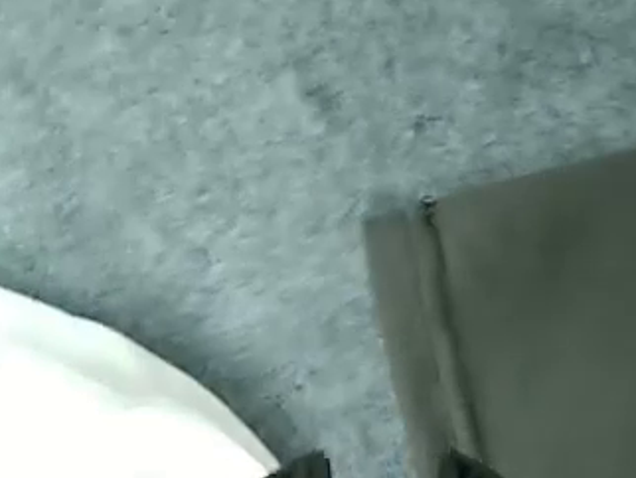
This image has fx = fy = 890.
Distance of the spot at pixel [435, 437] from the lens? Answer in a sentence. The spot at pixel [435, 437] sits about 245 millimetres away.
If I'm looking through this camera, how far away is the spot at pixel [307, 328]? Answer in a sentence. Its depth is about 251 millimetres.
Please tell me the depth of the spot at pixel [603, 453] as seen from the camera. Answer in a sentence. The spot at pixel [603, 453] sits about 237 millimetres away.
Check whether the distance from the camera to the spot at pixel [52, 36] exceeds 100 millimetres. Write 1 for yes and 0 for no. 1
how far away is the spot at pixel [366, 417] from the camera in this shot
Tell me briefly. Approximately 248 millimetres.
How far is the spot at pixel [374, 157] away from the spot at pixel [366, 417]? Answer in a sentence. That's roughly 73 millimetres.
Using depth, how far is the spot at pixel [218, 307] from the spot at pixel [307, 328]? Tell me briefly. Looks like 26 millimetres.
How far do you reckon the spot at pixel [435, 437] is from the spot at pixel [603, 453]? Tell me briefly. 46 millimetres
